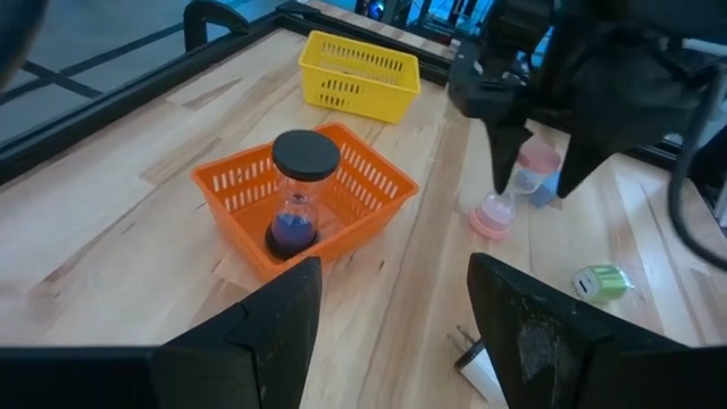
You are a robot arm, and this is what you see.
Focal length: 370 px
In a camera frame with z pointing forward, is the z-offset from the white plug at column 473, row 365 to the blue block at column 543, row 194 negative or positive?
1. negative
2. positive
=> 2
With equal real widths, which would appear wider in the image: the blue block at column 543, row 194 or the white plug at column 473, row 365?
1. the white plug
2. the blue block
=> 1
